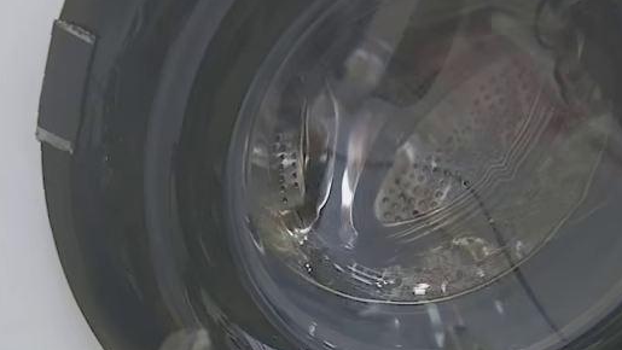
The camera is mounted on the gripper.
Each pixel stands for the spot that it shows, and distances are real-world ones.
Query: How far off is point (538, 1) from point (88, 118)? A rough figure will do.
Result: About 10 inches.
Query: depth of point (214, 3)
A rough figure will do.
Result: About 12 inches.
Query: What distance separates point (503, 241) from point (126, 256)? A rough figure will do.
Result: About 10 inches.
